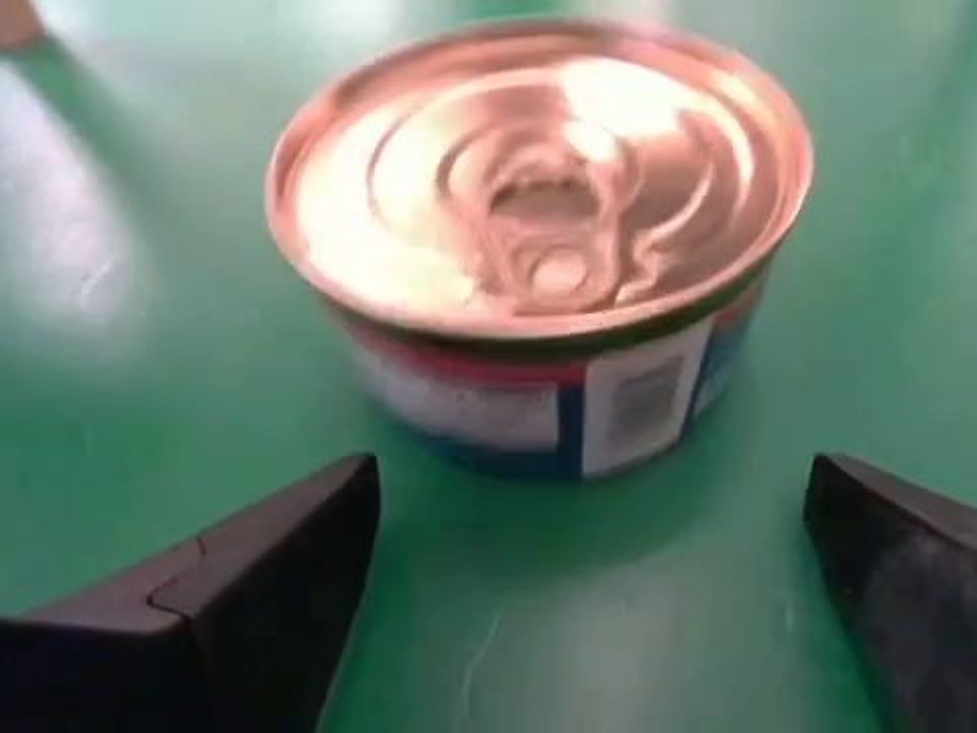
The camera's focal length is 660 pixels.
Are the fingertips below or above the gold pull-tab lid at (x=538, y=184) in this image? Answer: below
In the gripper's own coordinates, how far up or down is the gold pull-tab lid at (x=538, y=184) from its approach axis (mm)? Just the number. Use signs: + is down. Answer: -48
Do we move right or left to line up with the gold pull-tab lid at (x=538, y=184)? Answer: left
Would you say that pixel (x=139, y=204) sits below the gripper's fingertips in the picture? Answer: no
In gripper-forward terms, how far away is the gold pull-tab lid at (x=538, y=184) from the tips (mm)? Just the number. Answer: 12
